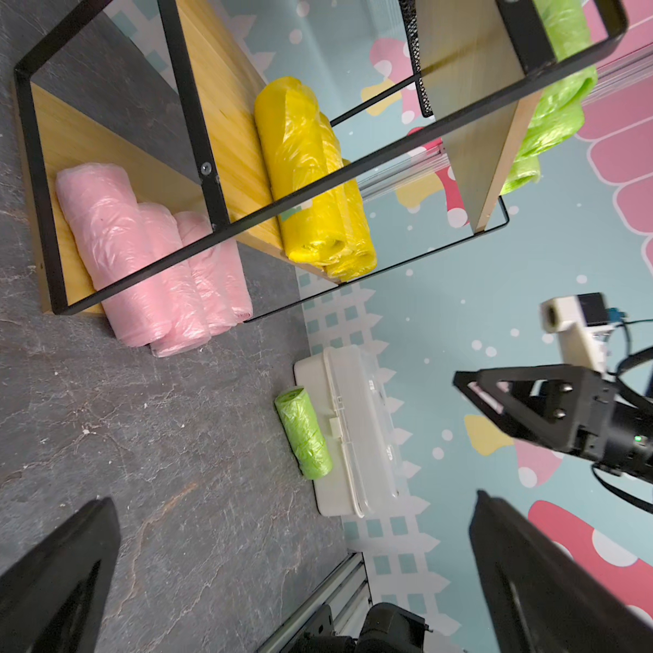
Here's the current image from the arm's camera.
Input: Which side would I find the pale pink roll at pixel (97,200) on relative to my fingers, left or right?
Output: That's left.
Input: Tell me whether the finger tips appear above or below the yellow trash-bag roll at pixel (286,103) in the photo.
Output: In the photo, the finger tips are below the yellow trash-bag roll at pixel (286,103).
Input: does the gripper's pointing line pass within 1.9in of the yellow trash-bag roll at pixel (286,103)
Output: no
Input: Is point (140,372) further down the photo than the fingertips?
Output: No.
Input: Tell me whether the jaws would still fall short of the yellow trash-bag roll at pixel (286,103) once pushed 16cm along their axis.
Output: yes
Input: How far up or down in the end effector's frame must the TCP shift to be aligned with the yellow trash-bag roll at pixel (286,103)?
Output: Shift 3.9in up.
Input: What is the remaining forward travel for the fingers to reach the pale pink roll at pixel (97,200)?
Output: 9.5in along the approach axis.
